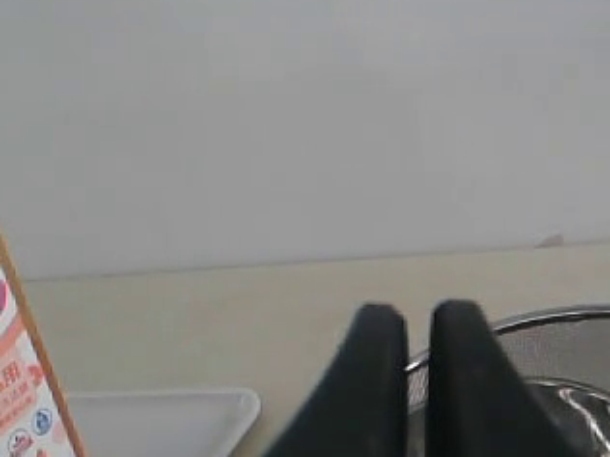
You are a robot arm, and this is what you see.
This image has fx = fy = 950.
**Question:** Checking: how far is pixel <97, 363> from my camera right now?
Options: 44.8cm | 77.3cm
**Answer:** 77.3cm

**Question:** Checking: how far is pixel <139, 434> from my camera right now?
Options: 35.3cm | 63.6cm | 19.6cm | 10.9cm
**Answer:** 63.6cm

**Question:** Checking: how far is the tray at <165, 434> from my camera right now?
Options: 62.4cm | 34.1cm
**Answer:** 62.4cm

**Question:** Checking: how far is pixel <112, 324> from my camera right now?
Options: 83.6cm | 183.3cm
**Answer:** 83.6cm

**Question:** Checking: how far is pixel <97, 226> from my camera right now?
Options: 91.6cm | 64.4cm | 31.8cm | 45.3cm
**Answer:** 91.6cm

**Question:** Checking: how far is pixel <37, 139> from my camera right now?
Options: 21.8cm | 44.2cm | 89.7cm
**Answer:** 89.7cm

